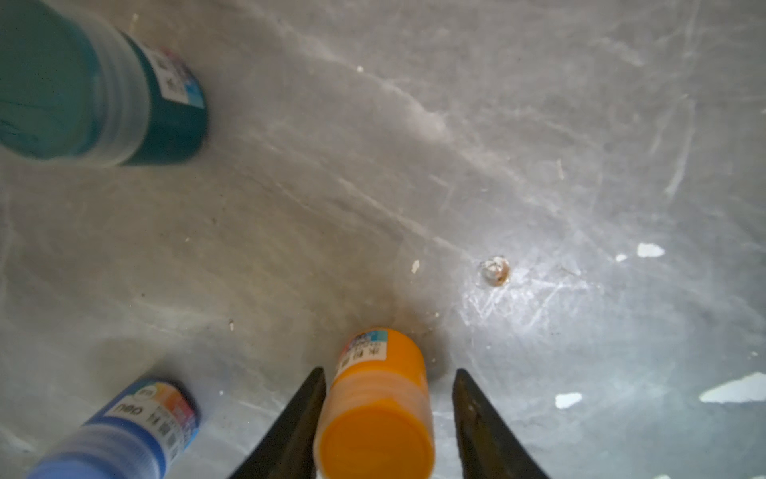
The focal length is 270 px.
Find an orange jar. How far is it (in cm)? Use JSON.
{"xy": [373, 441], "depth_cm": 7.0}
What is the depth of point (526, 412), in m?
0.11
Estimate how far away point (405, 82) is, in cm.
8.3
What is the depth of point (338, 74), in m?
0.08
